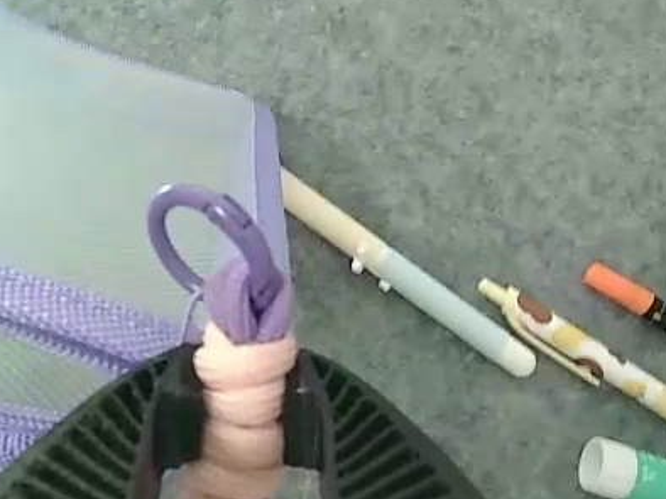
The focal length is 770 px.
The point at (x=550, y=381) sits 12.1 in from the camera.
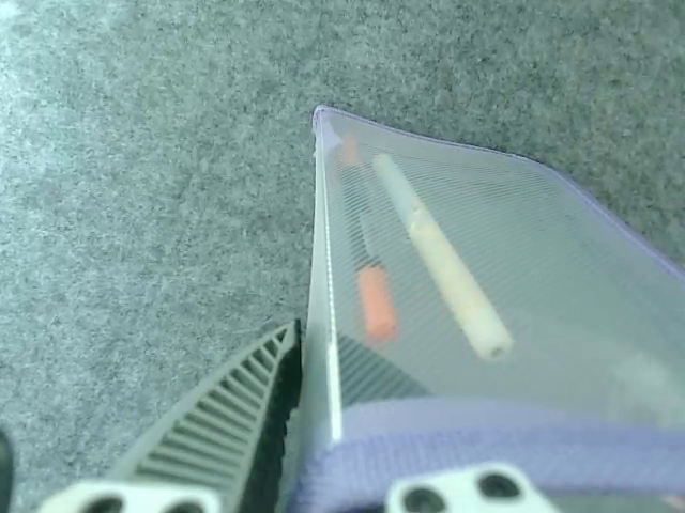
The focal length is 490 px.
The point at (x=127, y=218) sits 9.1 in from the camera.
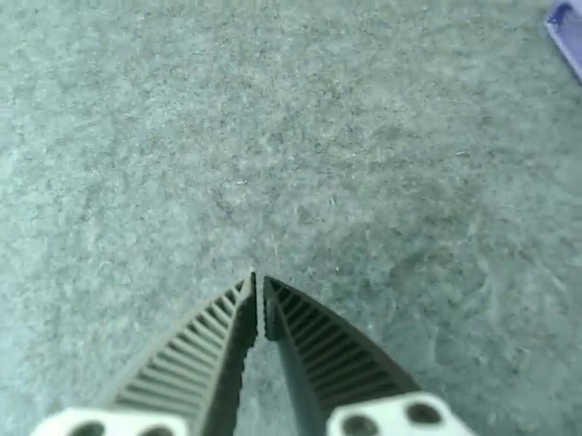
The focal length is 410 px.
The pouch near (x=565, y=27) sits 6.9 in from the camera.
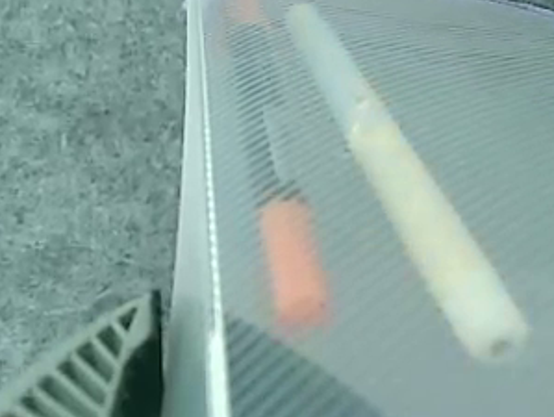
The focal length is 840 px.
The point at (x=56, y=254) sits 9.5 in from the camera.
